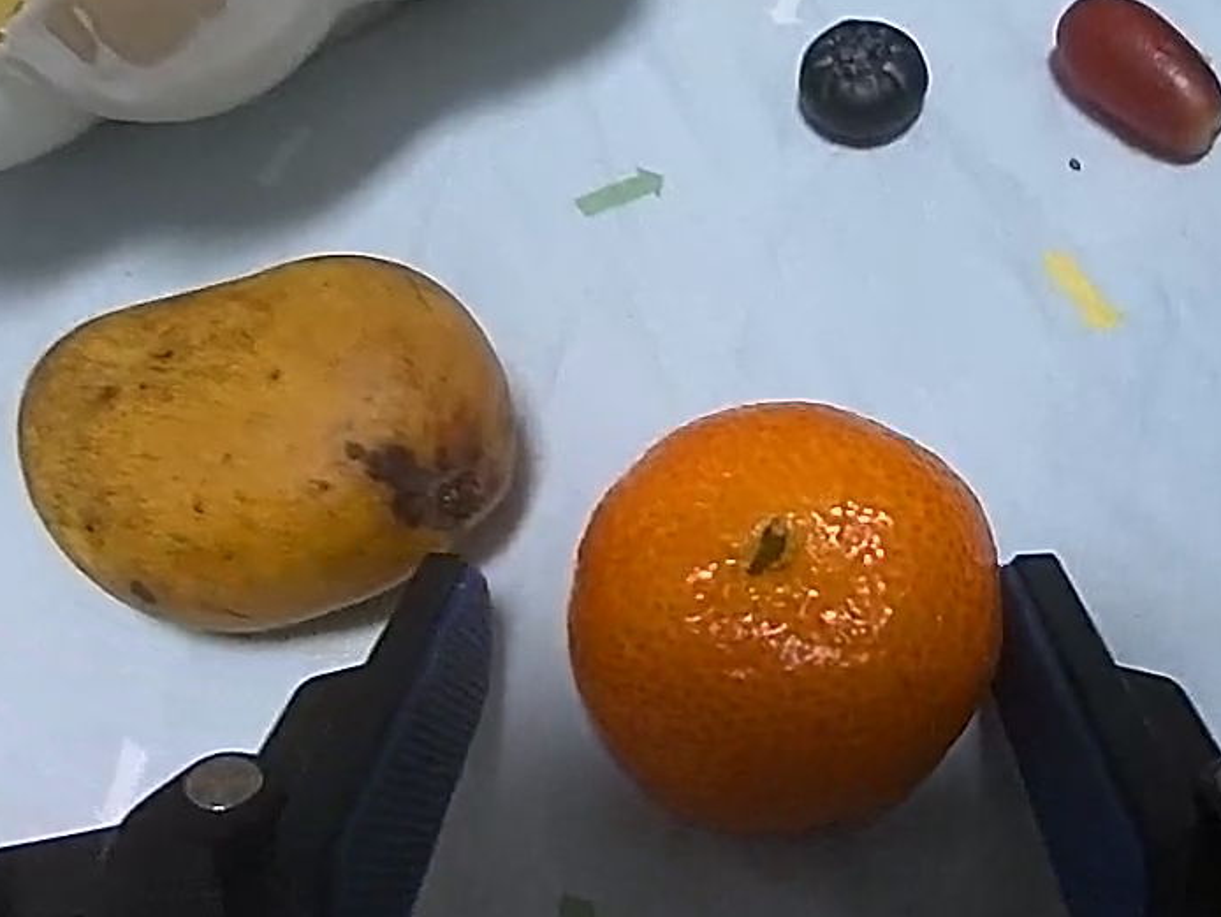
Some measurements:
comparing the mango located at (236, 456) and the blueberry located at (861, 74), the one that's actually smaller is the blueberry.
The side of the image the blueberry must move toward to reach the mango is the left.
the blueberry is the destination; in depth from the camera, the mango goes farther
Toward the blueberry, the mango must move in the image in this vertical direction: up.
